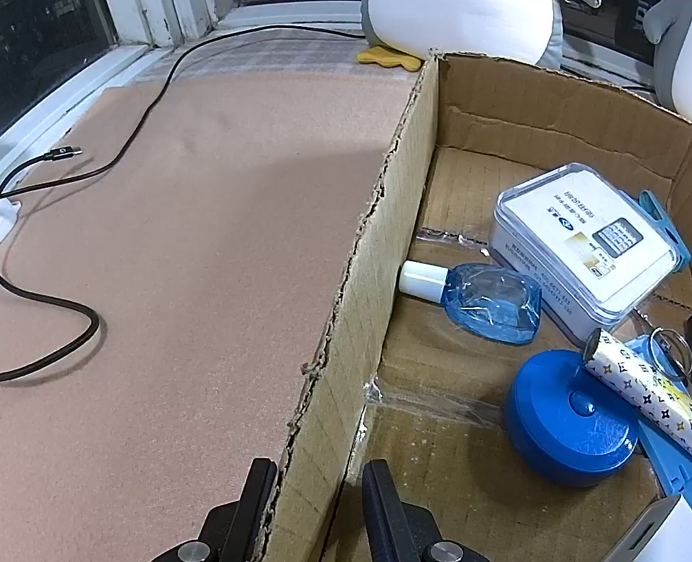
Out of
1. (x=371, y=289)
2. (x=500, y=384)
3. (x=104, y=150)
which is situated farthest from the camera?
(x=104, y=150)

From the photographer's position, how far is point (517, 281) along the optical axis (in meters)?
0.157

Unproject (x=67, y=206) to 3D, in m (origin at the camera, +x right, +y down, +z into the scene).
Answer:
(-0.187, -0.060, 0.241)

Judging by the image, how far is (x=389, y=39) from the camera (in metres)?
0.329

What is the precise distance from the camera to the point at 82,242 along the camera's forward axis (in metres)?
0.214

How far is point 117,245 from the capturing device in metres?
0.208

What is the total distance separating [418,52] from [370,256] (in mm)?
292

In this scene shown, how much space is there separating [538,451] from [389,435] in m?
0.049

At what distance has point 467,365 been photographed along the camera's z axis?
14.9cm

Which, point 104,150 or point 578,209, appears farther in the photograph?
point 104,150

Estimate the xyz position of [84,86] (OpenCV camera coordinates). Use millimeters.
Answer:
(-271, -227, 360)

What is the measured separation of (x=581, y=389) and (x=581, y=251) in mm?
57

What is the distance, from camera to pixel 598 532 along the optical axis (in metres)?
0.103

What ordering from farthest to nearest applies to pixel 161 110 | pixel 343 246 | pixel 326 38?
1. pixel 326 38
2. pixel 161 110
3. pixel 343 246

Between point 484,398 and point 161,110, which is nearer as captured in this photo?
point 484,398

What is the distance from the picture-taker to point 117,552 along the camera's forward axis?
10.9 cm

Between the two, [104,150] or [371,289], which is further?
[104,150]

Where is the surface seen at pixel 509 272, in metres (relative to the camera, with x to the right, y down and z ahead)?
(0.065, -0.005, 0.159)

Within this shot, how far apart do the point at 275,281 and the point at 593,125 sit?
19.4 cm

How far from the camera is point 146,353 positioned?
0.534 feet

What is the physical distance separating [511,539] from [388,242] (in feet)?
0.336

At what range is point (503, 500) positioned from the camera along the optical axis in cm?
11.5

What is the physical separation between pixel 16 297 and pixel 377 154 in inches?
8.97
